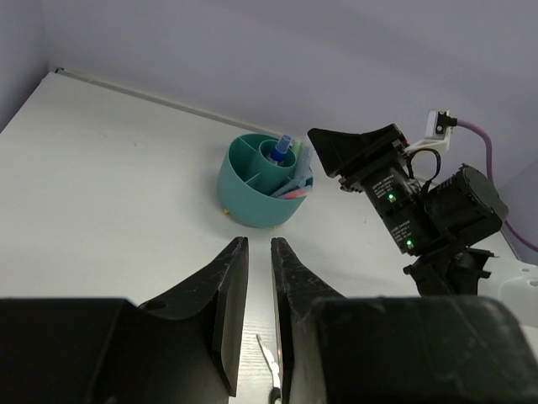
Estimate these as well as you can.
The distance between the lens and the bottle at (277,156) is 0.51 m.
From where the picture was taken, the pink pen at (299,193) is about 0.52 m away.
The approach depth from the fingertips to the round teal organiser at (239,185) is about 0.25 m.
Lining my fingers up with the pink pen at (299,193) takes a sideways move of 0.05 m to the right.
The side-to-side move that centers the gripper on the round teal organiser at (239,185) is 0.04 m to the left.
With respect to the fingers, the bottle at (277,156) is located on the right.
